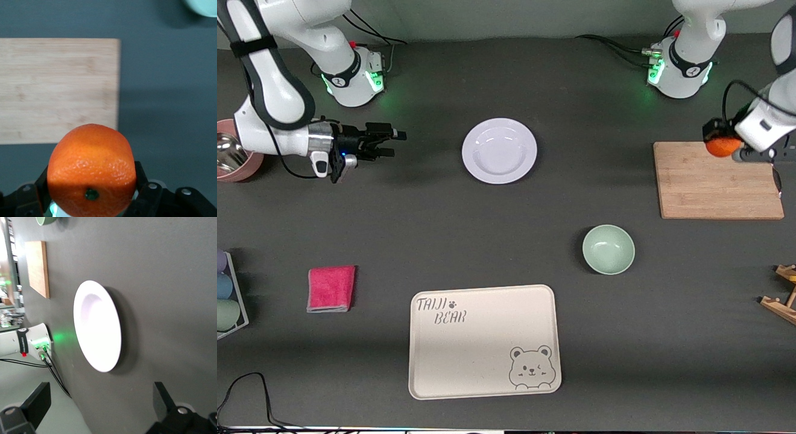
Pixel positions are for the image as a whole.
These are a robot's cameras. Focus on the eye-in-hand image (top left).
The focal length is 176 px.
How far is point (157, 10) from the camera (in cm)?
34.6
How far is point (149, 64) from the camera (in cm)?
38.7
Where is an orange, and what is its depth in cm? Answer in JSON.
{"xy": [91, 170], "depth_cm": 11.4}
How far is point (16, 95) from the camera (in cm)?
38.0
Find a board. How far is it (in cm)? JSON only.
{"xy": [42, 88], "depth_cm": 37.8}
